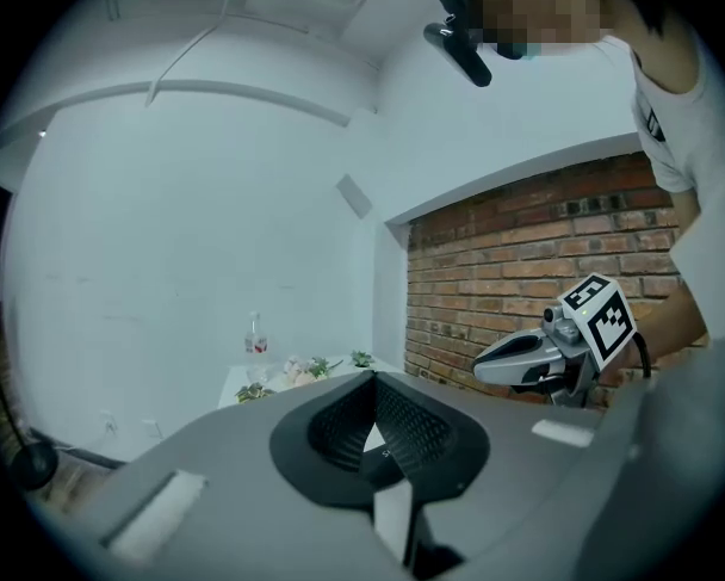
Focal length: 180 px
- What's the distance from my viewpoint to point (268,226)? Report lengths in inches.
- The depth is 29.0 in.
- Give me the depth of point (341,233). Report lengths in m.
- About 0.921 m.
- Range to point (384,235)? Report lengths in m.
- Maybe 0.876 m.
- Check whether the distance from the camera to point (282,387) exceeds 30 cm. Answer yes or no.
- Yes.
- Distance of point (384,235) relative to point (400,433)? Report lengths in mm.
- Just about 876 mm.
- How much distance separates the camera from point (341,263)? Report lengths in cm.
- Depth: 91.9 cm.
